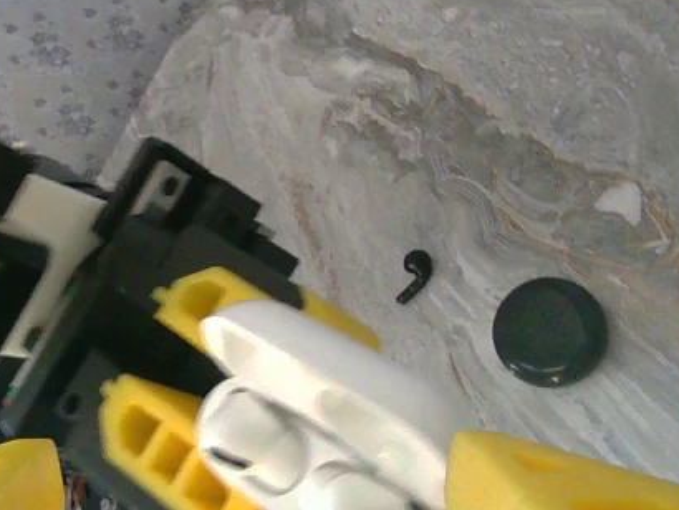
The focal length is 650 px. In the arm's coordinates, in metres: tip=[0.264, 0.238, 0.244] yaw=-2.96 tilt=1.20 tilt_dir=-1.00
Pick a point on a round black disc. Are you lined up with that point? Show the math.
Round black disc: pixel (552, 331)
Where the gripper would land if lowered vertically: (366, 490)
Error right in the picture ≈ -0.023 m, after correcting for the viewing angle (in raw pixels, the point is right of the landing spot)
Error up in the picture ≈ 0.092 m
Picture right, in the arm's axes = (cos(yaw), sin(yaw)) = (cos(-2.96), sin(-2.96)) = (-0.984, -0.181)
Picture up, in the arm's axes = (-sin(yaw), cos(yaw)) = (0.181, -0.984)
Move = error right · picture right + error up · picture up = -0.023 · (-0.984, -0.181) + 0.092 · (0.181, -0.984) = (0.039, -0.086) m
Goal = tip + move = (0.264, 0.238) + (0.039, -0.086) = (0.303, 0.152) m
Distance to move = √(0.039² + (-0.086)²) = 0.094 m
Lined up (within 0.02 m)? 0.094 ≥ 0.02, so no
